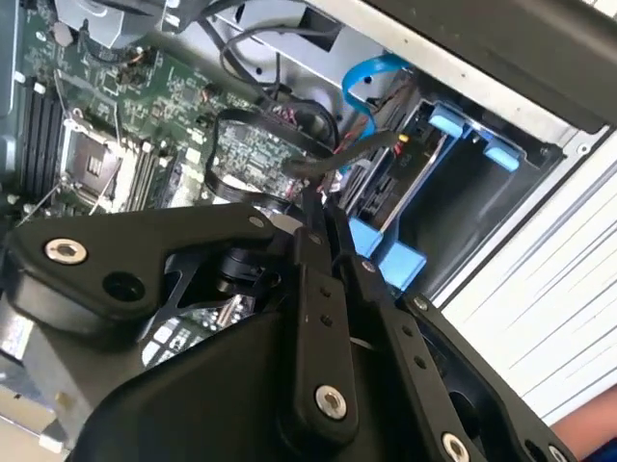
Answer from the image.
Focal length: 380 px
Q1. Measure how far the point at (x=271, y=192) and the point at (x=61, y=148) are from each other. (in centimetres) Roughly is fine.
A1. It's about 23 cm.

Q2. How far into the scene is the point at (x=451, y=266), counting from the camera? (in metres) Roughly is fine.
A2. Roughly 0.22 m.

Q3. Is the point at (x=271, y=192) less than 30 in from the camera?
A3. Yes.

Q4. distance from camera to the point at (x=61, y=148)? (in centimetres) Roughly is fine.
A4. The depth is 40 cm.

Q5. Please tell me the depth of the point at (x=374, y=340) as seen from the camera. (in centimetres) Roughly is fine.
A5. Looks like 9 cm.

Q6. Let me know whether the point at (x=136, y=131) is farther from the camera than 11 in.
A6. Yes.

